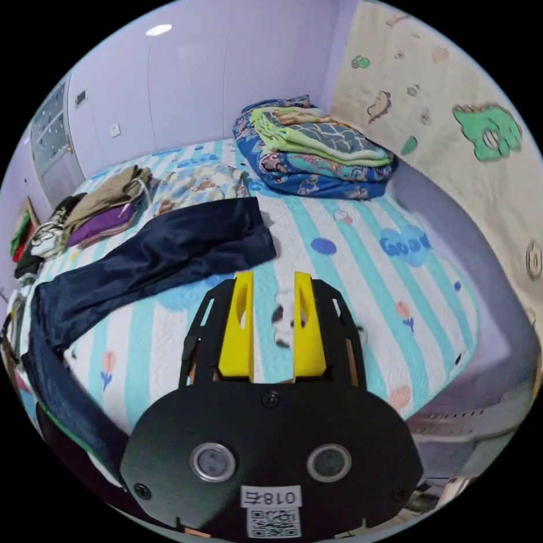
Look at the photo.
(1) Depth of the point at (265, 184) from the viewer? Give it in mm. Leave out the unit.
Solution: 595
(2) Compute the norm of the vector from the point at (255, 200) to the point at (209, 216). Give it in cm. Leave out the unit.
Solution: 13.3
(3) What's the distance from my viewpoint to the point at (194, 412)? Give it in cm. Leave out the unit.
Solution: 3.8
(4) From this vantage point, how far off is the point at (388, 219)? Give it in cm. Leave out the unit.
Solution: 52.7
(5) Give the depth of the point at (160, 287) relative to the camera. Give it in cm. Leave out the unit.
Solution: 31.8
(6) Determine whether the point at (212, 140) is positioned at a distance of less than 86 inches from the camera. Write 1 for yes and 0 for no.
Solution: 1
